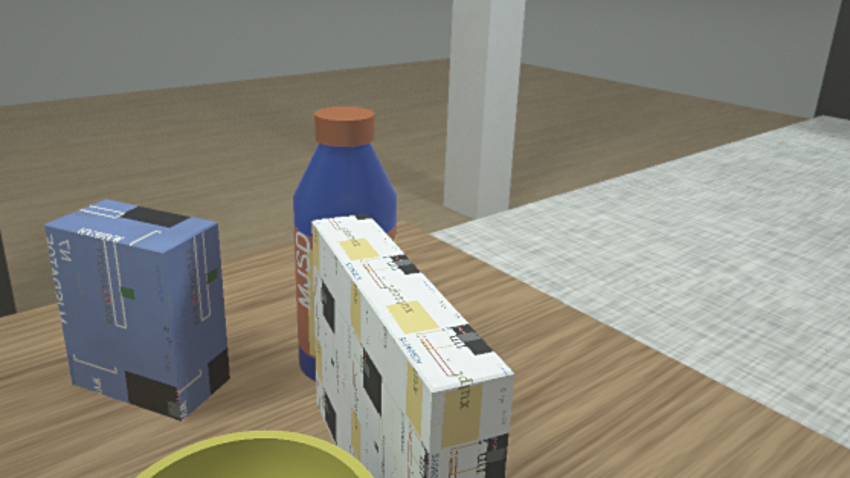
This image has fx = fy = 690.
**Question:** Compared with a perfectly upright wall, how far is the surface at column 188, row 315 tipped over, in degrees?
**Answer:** 0°.

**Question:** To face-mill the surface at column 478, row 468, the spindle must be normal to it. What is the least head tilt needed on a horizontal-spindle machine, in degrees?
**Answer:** 0°.

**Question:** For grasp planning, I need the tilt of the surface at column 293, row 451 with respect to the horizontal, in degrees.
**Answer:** 87°.

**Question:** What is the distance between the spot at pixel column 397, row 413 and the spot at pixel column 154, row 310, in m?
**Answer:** 0.147 m.

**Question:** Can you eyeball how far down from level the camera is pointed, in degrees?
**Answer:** 24°.

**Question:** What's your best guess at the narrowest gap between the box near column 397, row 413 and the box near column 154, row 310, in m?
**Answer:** 0.053 m.

